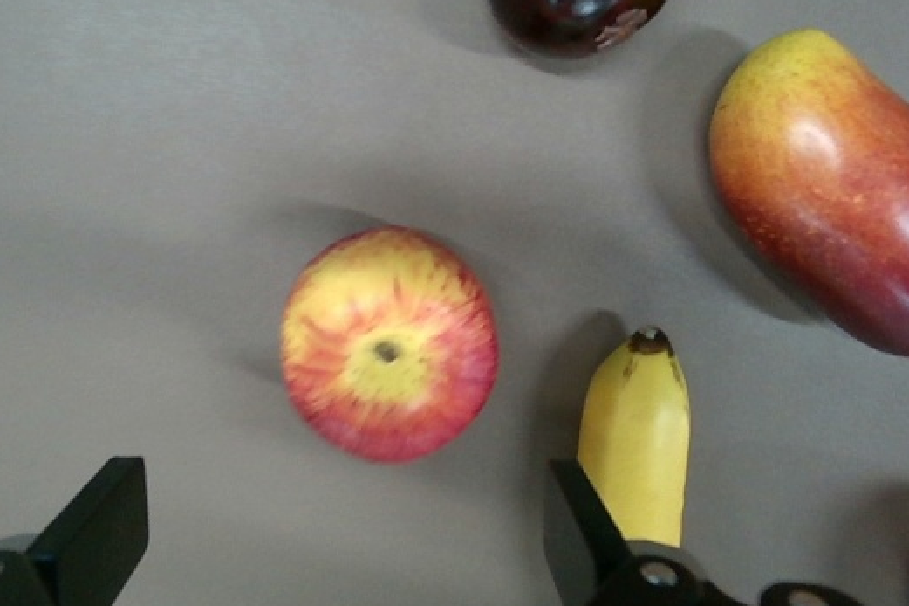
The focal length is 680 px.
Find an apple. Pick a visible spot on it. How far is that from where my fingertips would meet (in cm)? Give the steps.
Where the fingertips would meet: pixel (345, 497), depth ≈ 16.4 cm
Apple: pixel (388, 320), depth ≈ 20.4 cm
Ahead = object depth - fingertip depth = 20.4 - 16.4 = 4.0 cm
Right of the fingertips ≈ 1.1 cm
Down from the fingertips ≈ -3.9 cm
Distance = √(ahead² + right² + down²) = √(4.0² + 1.1² + (-3.9)²) = 5.7 cm
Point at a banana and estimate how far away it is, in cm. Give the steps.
Pixel: (635, 426)
Opposite edges: (581, 429), (690, 439)
Apparent size = √((690 - 581)² + (439 - 429)²) = 109 px
Real size ≈ 3.8 cm
Distance = focal length × real size / apparent size = 680 × 3.8 / 109 = 23.7 cm
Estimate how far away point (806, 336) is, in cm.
26.8
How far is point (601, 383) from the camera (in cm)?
25.0
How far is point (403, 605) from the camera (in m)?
0.286
